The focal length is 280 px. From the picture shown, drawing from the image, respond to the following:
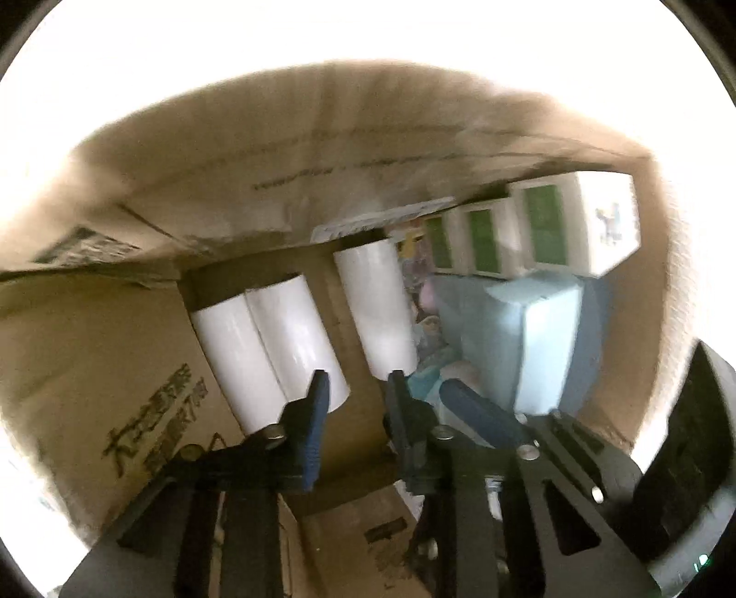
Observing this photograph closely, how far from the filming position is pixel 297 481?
0.235 ft

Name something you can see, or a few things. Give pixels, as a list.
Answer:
- cardboard box [276, 161]

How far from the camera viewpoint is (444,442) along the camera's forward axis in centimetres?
8.4
